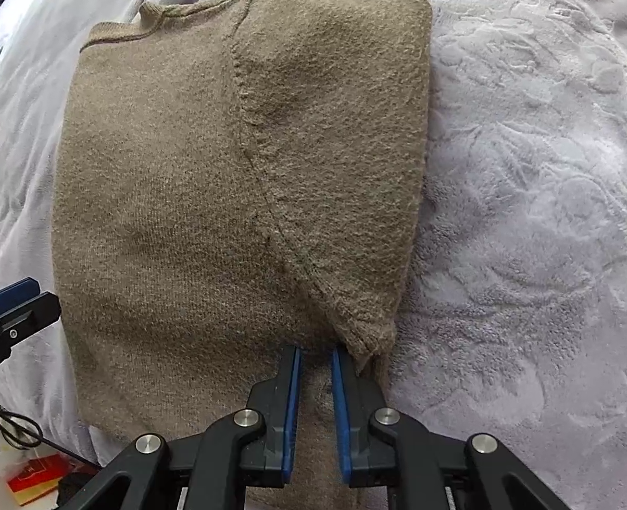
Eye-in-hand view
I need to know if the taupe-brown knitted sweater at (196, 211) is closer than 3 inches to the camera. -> nope
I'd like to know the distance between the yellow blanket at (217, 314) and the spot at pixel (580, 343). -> I can't tell, because I don't see any yellow blanket.
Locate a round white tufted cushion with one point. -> I can't see the round white tufted cushion here.
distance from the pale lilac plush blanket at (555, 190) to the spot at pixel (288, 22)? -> 5.4 inches
